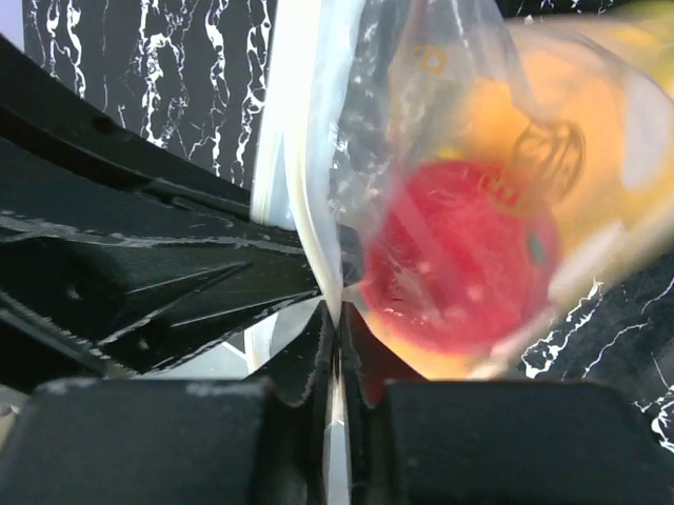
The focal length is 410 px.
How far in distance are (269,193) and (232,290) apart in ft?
0.109

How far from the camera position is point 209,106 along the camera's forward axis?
0.435 meters

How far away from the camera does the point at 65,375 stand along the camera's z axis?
0.121 meters

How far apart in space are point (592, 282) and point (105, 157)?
1.101 feet

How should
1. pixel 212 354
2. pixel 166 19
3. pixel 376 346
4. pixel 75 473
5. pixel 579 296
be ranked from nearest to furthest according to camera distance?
1. pixel 75 473
2. pixel 376 346
3. pixel 579 296
4. pixel 166 19
5. pixel 212 354

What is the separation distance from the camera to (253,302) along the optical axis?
13.4 centimetres

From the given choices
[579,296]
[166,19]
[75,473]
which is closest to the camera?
[75,473]

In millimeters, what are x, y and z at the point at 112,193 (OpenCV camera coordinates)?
(-55, -15, 98)

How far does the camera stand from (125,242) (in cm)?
9.5

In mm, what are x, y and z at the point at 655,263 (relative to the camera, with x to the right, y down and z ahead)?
(228, 5, 296)

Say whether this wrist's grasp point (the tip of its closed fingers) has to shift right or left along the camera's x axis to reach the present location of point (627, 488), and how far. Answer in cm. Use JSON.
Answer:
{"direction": "right", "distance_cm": 2.2}

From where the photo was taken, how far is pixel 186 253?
112 mm

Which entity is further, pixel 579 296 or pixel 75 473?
pixel 579 296

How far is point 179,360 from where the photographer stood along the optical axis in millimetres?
133

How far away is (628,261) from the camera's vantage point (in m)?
0.304

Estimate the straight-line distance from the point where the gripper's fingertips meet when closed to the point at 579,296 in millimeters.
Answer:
261

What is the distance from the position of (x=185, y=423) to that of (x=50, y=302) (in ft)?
0.294

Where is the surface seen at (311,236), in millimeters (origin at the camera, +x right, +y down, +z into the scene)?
(-9, -6, 118)

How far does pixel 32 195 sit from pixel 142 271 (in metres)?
0.036

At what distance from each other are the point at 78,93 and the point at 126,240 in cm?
55.3

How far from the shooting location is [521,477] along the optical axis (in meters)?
0.030

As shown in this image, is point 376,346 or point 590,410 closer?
point 590,410

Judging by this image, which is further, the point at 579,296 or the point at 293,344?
the point at 579,296

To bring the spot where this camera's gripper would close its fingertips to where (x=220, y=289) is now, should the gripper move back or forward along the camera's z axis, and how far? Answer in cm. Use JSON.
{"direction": "back", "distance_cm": 2.4}

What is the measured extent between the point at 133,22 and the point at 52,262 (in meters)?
0.460

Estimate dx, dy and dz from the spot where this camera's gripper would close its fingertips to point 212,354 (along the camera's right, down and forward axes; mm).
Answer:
(-167, 108, 390)

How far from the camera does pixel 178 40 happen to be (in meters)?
0.429
